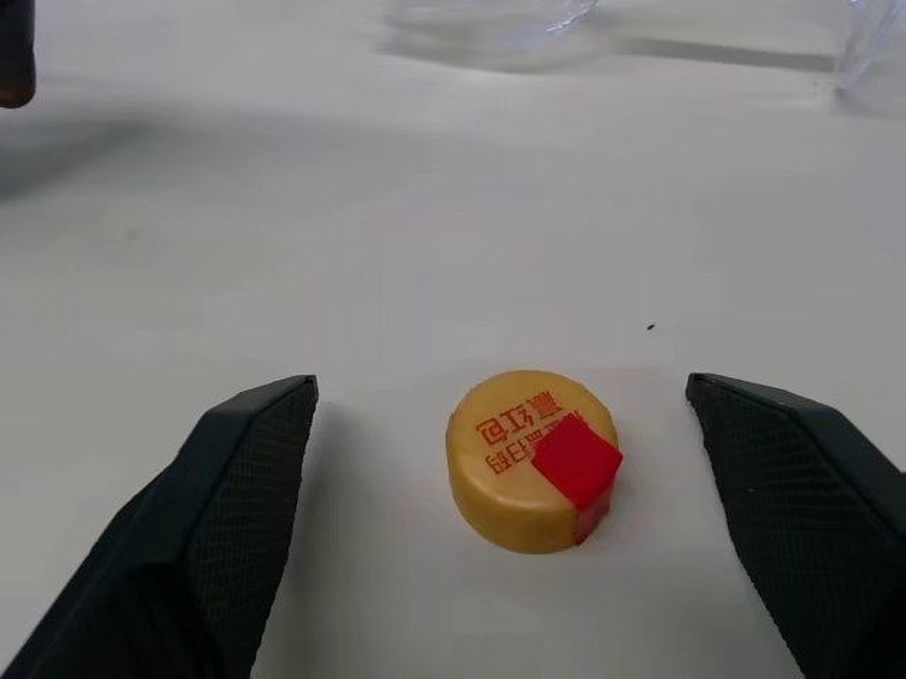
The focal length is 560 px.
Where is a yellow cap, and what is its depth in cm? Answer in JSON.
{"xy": [507, 501], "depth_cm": 8.7}
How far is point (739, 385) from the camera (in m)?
0.09
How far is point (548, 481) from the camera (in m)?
0.09
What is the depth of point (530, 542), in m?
0.09
